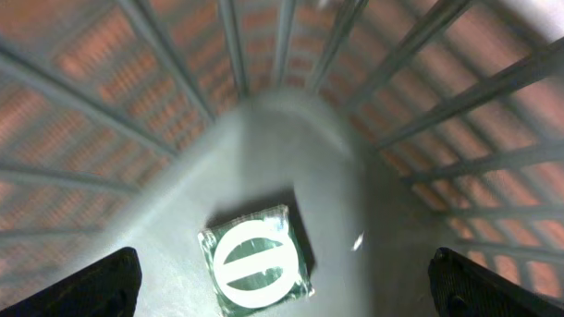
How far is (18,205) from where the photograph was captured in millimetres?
131

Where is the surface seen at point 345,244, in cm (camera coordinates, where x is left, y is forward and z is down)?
(-4.9, 23.4, 6.7)

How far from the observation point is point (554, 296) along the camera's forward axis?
0.17m

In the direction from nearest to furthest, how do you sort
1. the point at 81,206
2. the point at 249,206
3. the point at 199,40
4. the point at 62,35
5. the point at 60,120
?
1. the point at 62,35
2. the point at 60,120
3. the point at 199,40
4. the point at 81,206
5. the point at 249,206

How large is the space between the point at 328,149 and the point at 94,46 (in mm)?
175

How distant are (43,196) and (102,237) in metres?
0.08

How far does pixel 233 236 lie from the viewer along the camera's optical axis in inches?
8.15

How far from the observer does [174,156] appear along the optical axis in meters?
0.22

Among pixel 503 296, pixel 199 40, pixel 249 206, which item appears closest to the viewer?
pixel 503 296

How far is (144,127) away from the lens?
160 mm

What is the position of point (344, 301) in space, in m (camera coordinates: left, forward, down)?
(-0.048, 0.229, 0.110)

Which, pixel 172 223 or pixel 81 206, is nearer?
pixel 81 206

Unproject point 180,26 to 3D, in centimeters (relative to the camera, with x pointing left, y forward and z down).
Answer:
(4.3, 12.6, -5.6)

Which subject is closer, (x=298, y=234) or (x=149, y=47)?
(x=149, y=47)

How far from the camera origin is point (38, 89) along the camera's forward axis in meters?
0.10

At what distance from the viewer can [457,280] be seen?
7.8cm

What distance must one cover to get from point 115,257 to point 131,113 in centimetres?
8.0

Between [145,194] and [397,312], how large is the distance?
8.36 inches

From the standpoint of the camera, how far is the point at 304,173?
239mm

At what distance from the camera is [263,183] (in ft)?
0.77

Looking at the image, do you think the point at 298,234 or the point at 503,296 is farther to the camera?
the point at 298,234

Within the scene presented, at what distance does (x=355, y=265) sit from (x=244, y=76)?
0.539 ft

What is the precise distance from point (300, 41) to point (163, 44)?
8.0 centimetres
